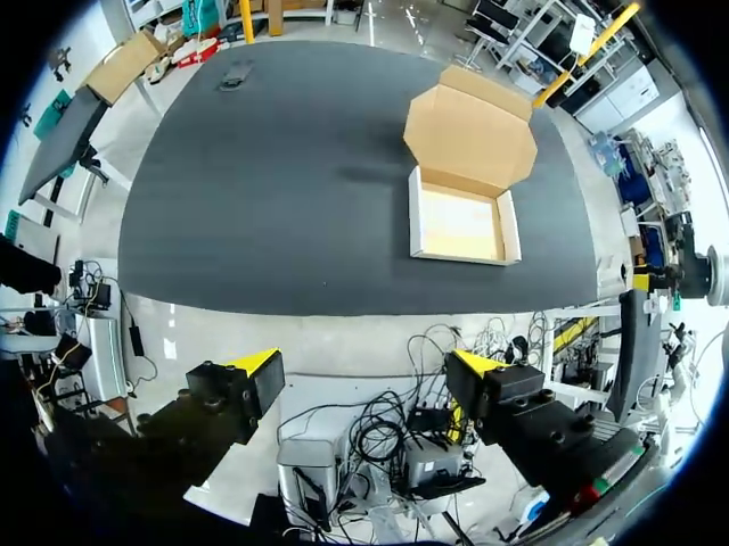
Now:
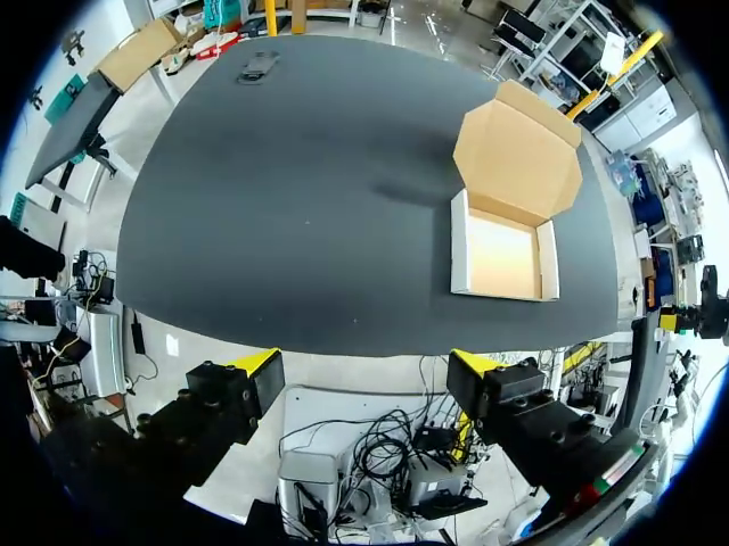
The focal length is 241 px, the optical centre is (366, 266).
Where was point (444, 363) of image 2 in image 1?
[434, 346]
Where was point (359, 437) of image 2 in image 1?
[353, 420]
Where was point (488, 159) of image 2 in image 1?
[437, 138]
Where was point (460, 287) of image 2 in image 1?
[416, 249]
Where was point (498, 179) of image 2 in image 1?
[450, 155]
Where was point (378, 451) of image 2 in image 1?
[373, 433]
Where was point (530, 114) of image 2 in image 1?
[476, 94]
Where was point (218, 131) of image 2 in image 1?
[203, 134]
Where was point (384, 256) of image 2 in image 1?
[349, 228]
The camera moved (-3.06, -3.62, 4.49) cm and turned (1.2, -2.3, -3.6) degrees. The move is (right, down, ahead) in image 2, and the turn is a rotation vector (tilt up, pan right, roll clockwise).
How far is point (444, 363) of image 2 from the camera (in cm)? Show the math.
Same point in image 1: (434, 346)
Lens distortion: too large to triangulate
Estimated depth ≈ 103.6 cm
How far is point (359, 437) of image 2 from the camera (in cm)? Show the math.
Same point in image 1: (353, 420)
Lens distortion: too large to triangulate
Estimated depth ≈ 83.4 cm
